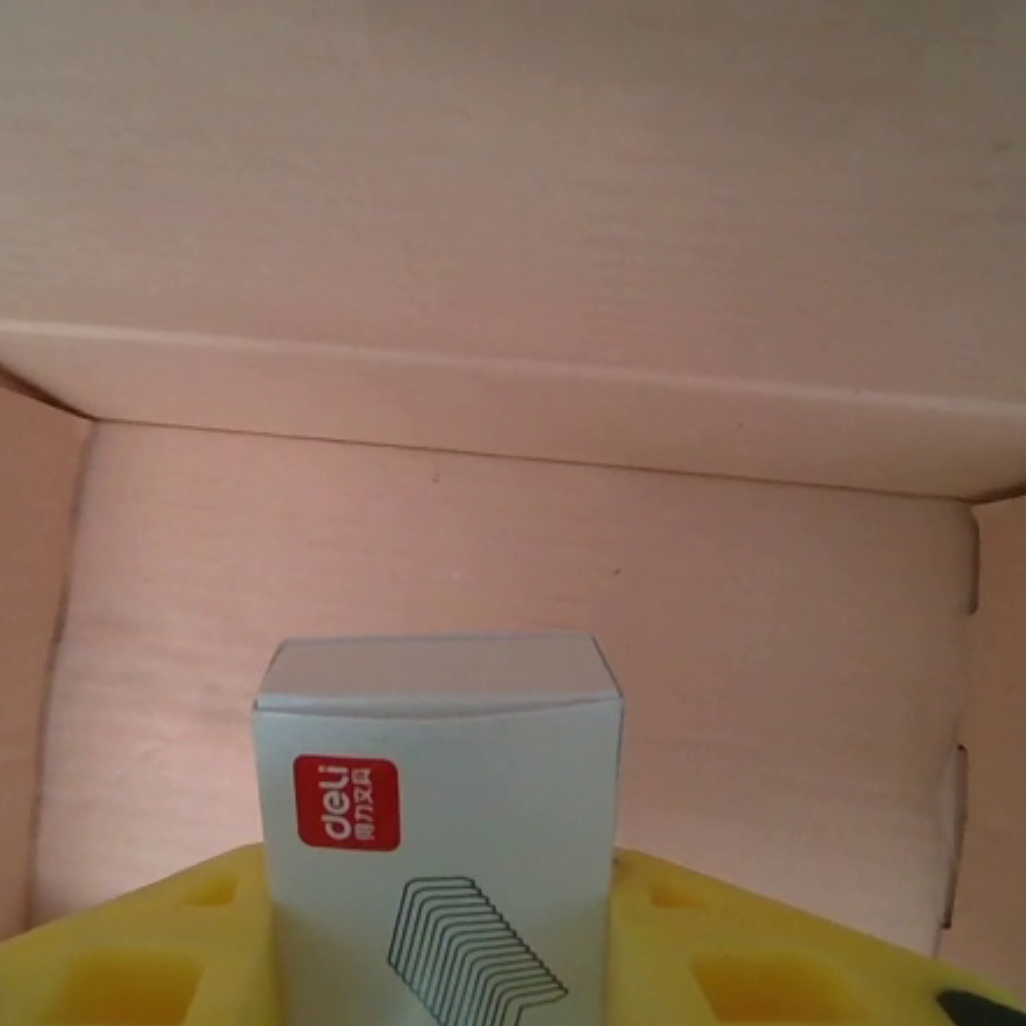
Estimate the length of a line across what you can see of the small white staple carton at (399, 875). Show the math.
True size: about 2.9 cm
Opposite edges: (268, 875), (608, 875)
Size in pixels = 608 - 268 = 340 px
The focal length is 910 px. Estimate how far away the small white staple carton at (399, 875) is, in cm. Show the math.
Depth = focal length * true size / size in pixels = 910 * 2.9 / 340 = 7.8 cm
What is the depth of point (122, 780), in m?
0.15
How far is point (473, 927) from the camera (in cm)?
7.7
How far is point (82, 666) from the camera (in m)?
0.15
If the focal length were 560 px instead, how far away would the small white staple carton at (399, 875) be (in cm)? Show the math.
Depth = focal length * true size / size in pixels = 560 * 2.9 / 340 = 4.8 cm
